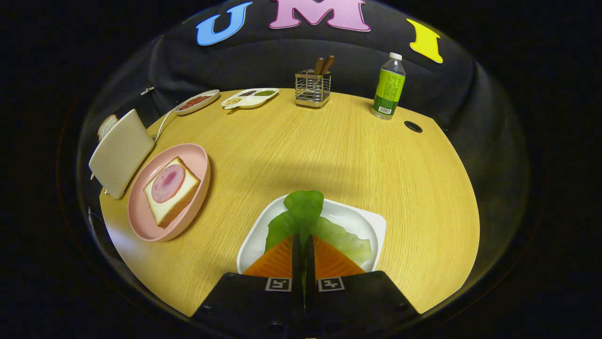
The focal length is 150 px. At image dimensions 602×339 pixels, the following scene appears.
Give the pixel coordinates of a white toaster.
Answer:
(121,153)

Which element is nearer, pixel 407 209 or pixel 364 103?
pixel 407 209

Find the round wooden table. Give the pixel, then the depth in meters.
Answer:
(329, 141), 0.269 meters

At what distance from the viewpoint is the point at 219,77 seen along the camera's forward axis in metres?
0.507

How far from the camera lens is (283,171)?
22.3 cm

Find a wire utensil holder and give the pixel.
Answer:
(312, 88)

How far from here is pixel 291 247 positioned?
0.114m

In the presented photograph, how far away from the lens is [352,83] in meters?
0.465

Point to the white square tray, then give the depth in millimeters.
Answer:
[367,221], 156 millimeters

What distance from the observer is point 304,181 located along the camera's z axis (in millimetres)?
210

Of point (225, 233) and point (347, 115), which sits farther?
point (347, 115)

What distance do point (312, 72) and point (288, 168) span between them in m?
0.322

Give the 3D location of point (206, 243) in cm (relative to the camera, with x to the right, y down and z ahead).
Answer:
(-12.3, 9.7, 14.5)

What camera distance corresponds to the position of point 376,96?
306 mm

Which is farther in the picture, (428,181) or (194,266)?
(428,181)

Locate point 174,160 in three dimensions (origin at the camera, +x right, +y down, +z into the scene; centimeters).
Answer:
(-23.2, -3.1, 19.9)

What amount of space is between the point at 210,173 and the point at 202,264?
0.161 m

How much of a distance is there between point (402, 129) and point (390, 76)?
154 mm

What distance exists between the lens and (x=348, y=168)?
22.5 cm

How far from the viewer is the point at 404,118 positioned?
35.5 cm

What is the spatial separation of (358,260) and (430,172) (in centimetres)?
22.6

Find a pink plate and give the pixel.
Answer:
(141, 221)

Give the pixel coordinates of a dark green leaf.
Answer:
(304, 206)
